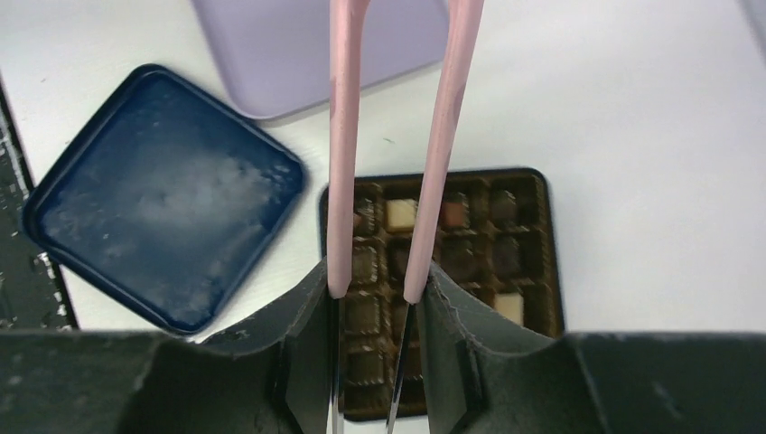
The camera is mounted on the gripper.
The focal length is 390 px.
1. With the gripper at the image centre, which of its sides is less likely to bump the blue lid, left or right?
right
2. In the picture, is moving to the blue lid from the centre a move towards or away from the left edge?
towards
